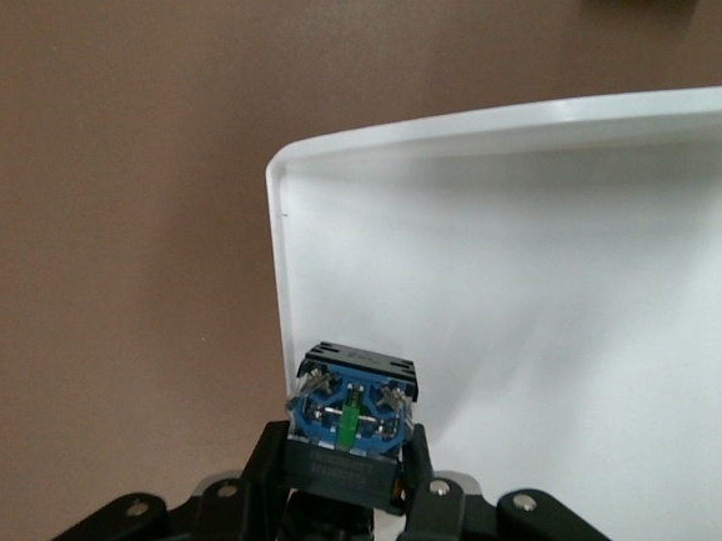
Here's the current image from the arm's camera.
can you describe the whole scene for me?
a white tray with a raised rim and a rounded corner sits on a plain brown surface. at the bottom, black gripper fingers with silver screws are holding a small black and blue part that has a bit of green in the middle. the visible part of the tray looks empty, apart from some soft shadows.
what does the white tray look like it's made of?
smooth plastic, by the look of it
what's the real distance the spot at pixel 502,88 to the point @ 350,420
29.8 centimeters
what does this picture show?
a black gripper holding a small black and blue component with a clear side, next to a white tray on a brown surface.
